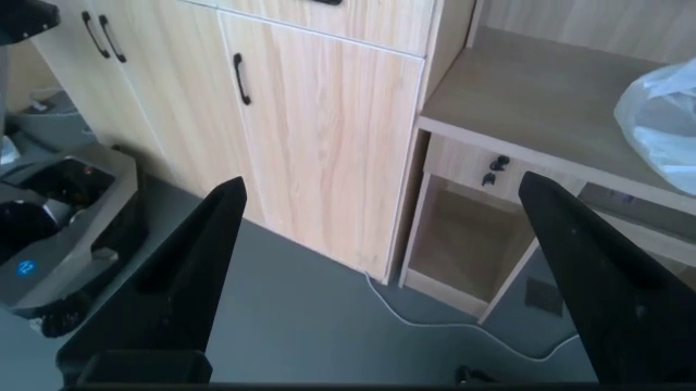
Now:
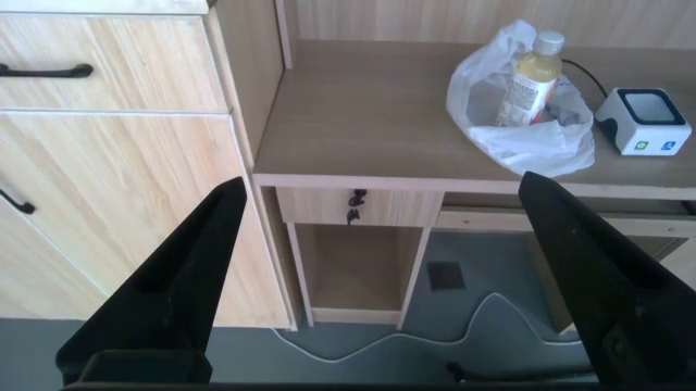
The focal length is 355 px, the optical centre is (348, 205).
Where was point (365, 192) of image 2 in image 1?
[508, 161]
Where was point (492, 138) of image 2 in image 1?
[657, 141]
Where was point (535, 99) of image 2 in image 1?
out of view
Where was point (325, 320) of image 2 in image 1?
[413, 287]
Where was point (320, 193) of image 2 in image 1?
[466, 151]
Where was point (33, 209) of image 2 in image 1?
[249, 101]
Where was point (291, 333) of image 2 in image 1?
[381, 286]
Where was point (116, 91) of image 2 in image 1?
[350, 21]
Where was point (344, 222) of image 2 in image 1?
[477, 184]
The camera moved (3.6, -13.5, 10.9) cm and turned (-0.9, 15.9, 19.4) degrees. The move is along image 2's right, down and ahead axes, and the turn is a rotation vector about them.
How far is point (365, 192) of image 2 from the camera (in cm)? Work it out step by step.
Same point in image 1: (508, 161)
Lens distortion: small
Without the rotation = (508, 161) rotated by (0.9, -15.9, -19.4) degrees = (380, 127)
Shift in y = 127 - 192 = -65 px
Pixels from centre = 127 - 205 = -78 px
Depth = (focal length · move down - pixels from centre · move ahead) / shift = (355 · (-13.5) - (-78) · 10.9) / (-65) = (-4792.5 - (-850.2)) / (-65) = -3942.3 / (-65) = 60.7 cm
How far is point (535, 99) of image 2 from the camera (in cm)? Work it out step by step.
Same point in image 1: out of view, so can't triangulate
Depth by eye ≈ 55.5 cm
